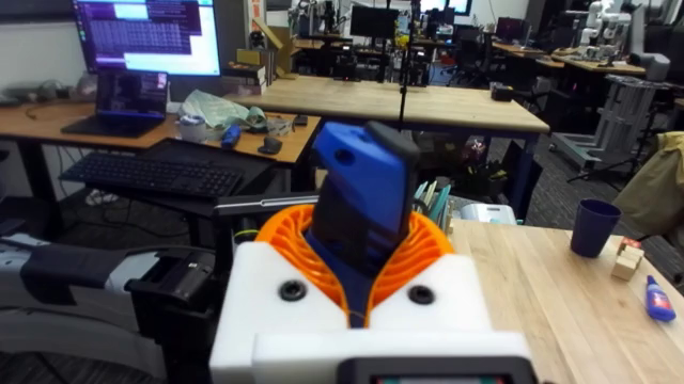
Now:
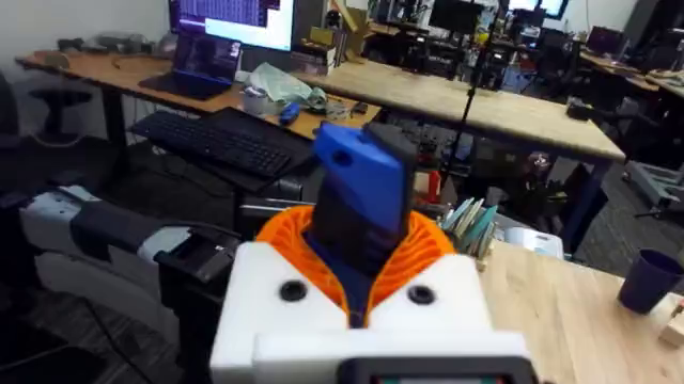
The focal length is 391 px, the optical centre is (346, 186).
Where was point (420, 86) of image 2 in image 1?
[354, 92]
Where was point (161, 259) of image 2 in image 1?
[133, 287]
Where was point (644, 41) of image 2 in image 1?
[544, 25]
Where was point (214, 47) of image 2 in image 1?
[139, 82]
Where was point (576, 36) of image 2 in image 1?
[485, 29]
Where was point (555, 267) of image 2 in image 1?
[510, 232]
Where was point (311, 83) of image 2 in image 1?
[247, 104]
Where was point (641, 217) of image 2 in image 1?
[573, 181]
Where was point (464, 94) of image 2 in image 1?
[397, 93]
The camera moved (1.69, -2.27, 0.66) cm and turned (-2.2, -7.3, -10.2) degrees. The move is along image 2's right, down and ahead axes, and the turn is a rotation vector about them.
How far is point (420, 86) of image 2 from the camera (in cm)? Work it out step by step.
In image 1: (354, 92)
Lens distortion: small
Corrected for the turn = (354, 92) rotated by (2.2, 7.3, 10.2) degrees = (423, 82)
Parallax in y = 82 - 86 = -4 px, too small to triangulate
Depth by eye ~ 222.4 cm
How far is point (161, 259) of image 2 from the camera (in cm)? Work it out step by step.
In image 1: (133, 287)
Lens distortion: small
Corrected for the turn = (133, 287) rotated by (2.2, 7.3, 10.2) degrees = (183, 233)
Parallax in y = 233 - 259 = -26 px
Pixels from centre = 233 - 186 = 47 px
Depth = (focal length * move down - pixels from centre * move ahead) / parallax = (391 * (-2.27) - 47 * 0.66) / (-26) = (-887.57 - 31.02) / (-26) = -918.59 / (-26) = 35.3 cm
